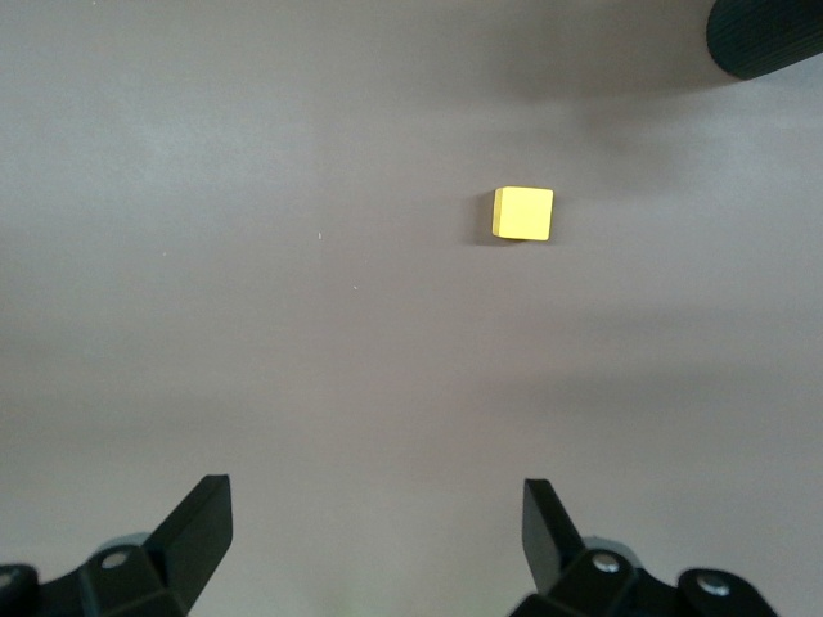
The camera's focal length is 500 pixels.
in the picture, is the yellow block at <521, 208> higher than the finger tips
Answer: yes
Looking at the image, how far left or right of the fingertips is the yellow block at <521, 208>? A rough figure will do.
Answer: right 12 centimeters
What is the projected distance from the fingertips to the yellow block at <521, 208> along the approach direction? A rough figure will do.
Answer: 34 centimeters
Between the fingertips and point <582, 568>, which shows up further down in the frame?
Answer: point <582, 568>
